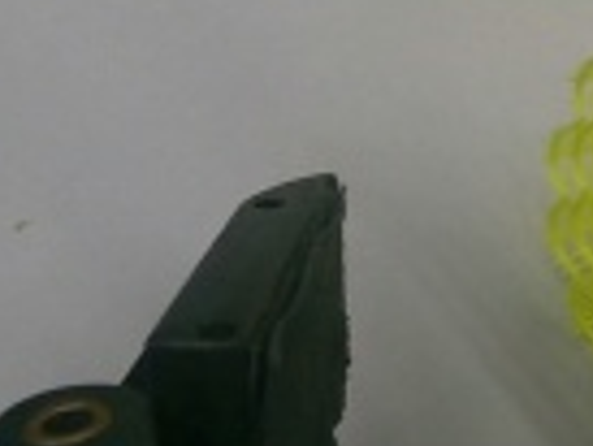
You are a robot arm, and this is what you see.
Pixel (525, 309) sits 12.4 centimeters from the camera.
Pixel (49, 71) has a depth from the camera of 14.6 centimeters.
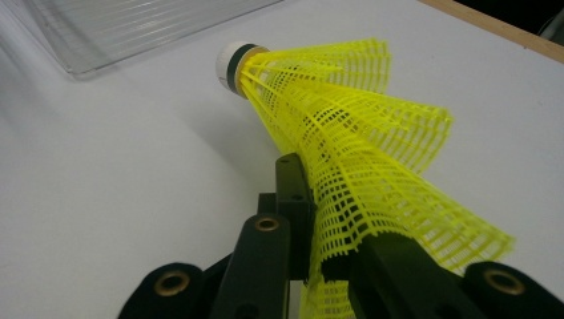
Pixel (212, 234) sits 12.8 centimeters from the camera.
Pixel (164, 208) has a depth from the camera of 13.4 centimeters.
